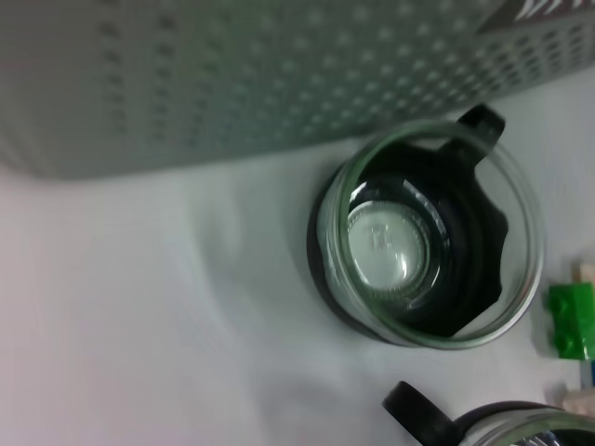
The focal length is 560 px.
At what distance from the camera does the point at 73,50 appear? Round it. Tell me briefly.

The camera is 11 cm from the point at 73,50.

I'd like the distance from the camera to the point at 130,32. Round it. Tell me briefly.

I'd say 10 cm.

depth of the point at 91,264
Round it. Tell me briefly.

Close to 20 cm.

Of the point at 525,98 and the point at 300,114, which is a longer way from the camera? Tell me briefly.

The point at 525,98 is the more distant one.

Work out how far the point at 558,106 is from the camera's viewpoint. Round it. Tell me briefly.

Roughly 26 cm from the viewpoint.

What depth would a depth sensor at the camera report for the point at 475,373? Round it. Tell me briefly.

I'd say 23 cm.

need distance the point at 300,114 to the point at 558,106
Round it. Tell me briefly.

~15 cm

